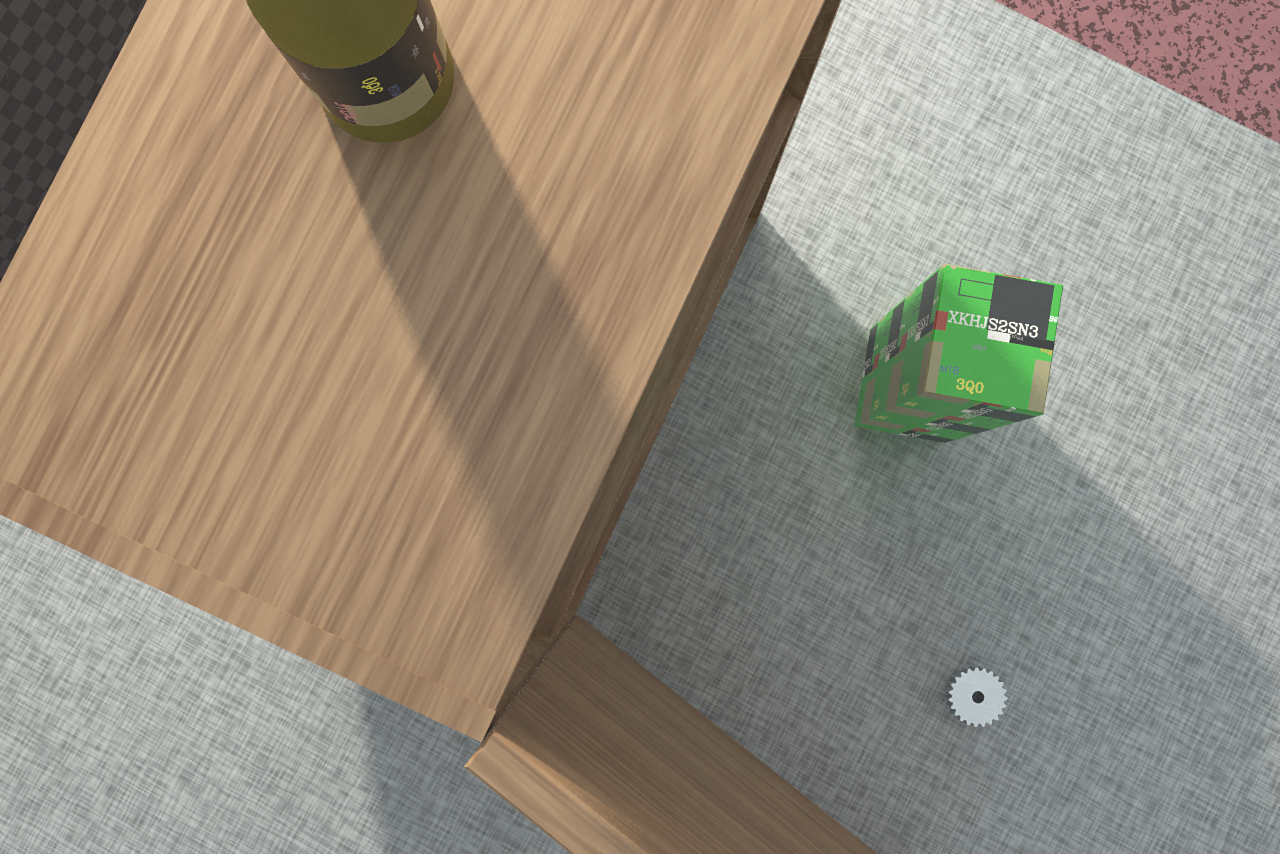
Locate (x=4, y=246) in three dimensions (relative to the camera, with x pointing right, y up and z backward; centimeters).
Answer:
(-66.3, 18.8, -118.6)

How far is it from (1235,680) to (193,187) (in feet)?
2.483

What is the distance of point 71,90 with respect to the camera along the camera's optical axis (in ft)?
3.816

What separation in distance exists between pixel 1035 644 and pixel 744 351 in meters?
0.291

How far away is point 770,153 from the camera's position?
1.929 ft

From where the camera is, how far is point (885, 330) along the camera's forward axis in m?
0.760

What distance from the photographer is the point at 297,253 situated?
1.149 ft

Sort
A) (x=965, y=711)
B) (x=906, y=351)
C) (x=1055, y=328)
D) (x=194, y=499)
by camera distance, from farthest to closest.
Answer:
(x=965, y=711) > (x=906, y=351) > (x=1055, y=328) > (x=194, y=499)

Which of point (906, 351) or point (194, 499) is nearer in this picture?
point (194, 499)

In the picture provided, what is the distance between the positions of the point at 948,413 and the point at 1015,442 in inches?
6.55

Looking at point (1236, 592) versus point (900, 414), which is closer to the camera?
point (900, 414)

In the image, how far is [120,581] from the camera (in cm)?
80.5

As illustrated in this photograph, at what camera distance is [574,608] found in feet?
2.533

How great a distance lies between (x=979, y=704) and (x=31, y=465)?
24.94 inches

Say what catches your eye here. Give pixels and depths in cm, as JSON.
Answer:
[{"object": "box", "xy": [960, 356], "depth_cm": 61.6}]

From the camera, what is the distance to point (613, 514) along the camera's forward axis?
79.9 cm

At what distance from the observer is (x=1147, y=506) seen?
80.9 cm

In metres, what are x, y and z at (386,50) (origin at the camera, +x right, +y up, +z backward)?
(-0.066, 0.098, -0.297)
